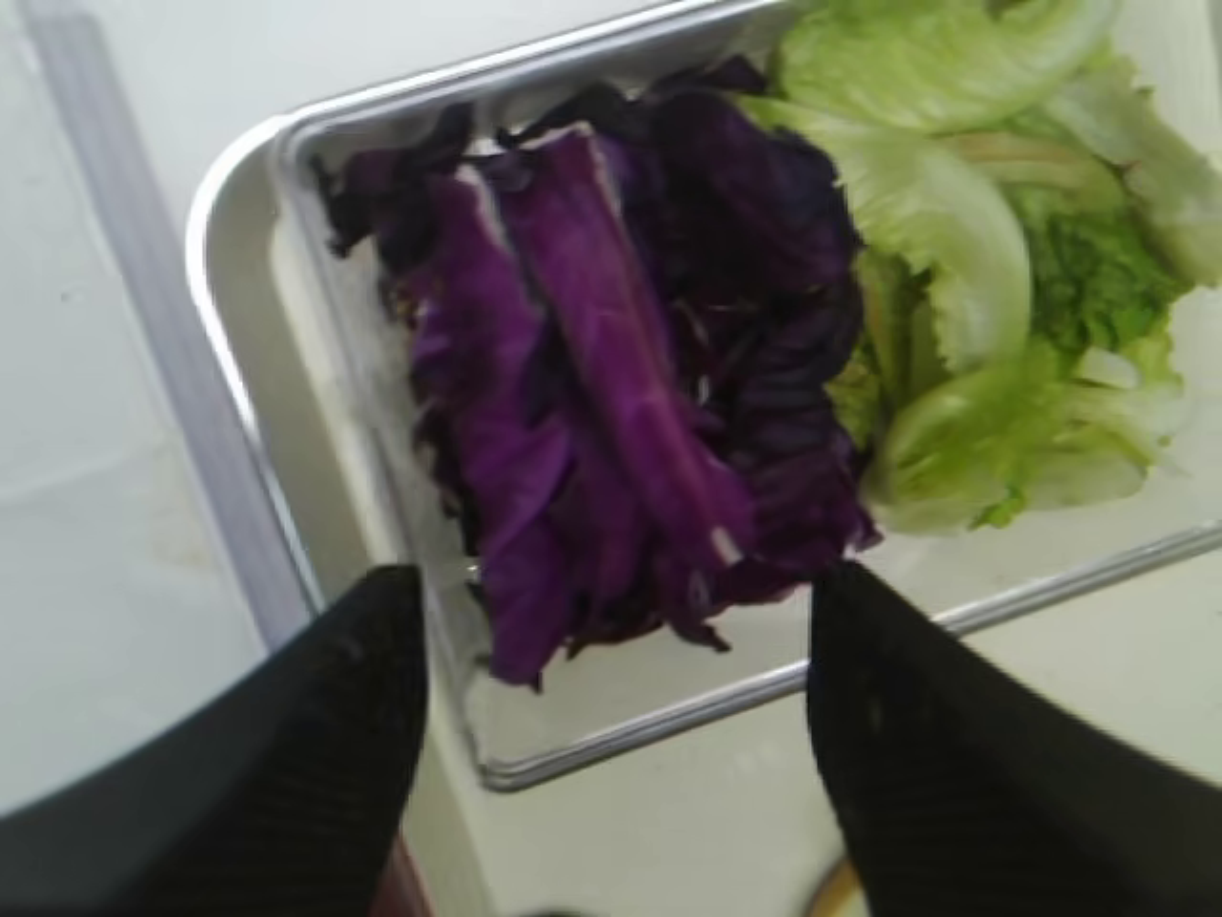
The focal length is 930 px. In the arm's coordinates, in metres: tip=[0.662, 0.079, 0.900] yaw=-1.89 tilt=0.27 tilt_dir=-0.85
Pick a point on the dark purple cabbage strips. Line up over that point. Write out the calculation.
Dark purple cabbage strips: pixel (611, 402)
Going straight down, the gripper lands at: (562, 492)
Error right in the picture: about 0.009 m
Error up in the picture: about 0.021 m
Picture right, in the arm's axes = (cos(yaw), sin(yaw)) = (cos(-1.89), sin(-1.89)) = (-0.314, -0.949)
Picture up, in the arm's axes = (-sin(yaw), cos(yaw)) = (0.949, -0.314)
Move = error right * picture right + error up * picture up = 0.009 * (-0.314, -0.949) + 0.021 * (0.949, -0.314) = (0.017, -0.015) m
Goal = tip + move = (0.662, 0.079) + (0.017, -0.015) = (0.679, 0.064) m
Length of the move = sqrt(0.017^2 + (-0.015)^2) = 0.023 m
Lined up before moving (within 0.02 m)? 0.023 >= 0.02, so no
